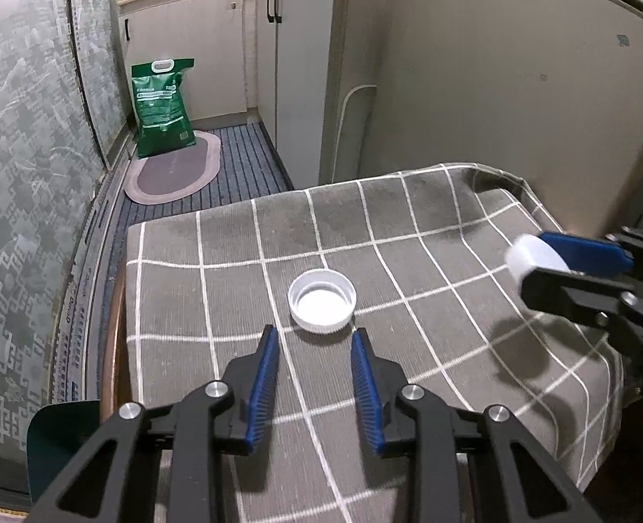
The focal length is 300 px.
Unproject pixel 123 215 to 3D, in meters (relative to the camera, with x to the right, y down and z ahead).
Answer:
(-0.661, -0.153, 0.817)

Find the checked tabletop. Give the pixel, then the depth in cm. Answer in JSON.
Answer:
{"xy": [435, 231], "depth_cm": 18.2}

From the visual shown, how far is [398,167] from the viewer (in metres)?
0.433

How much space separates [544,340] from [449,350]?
2.50 inches

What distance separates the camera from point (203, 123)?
120.8 cm

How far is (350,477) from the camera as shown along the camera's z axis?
0.083 m

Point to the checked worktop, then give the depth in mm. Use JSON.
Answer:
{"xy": [411, 240], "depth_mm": 177}

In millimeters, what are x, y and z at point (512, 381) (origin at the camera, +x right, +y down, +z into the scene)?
(92, 58, 112)

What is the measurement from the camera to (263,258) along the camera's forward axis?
155mm

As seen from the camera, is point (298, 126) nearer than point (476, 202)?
No

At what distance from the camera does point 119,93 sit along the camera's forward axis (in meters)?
0.925

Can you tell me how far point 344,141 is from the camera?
1.726 feet

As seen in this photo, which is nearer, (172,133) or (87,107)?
(87,107)

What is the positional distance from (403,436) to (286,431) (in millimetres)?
54

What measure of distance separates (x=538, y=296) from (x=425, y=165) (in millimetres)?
315

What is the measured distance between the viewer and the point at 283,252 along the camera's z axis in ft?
0.520

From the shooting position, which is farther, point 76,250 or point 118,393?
point 76,250

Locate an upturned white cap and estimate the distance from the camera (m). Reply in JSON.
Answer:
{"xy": [321, 299], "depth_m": 0.142}

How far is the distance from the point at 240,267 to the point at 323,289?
4.4cm

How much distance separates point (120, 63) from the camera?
860 millimetres
